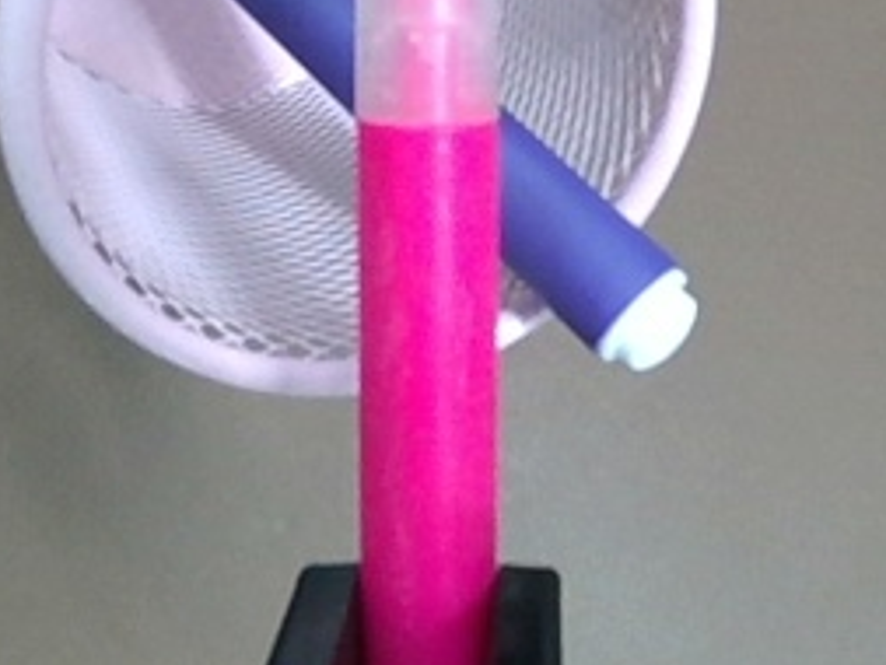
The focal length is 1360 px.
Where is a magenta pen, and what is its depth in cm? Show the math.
Position in the image: (425, 64)
Edges: (362, 376), (495, 376)
Span in pixels = 495 − 362 = 133 px
Physical span ≈ 1.4 cm
Depth = focal length × physical span / span in pixels = 1360 × 1.4 / 133 = 14.3 cm
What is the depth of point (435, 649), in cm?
14.5
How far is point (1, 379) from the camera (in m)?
0.261
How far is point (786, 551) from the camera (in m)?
0.386
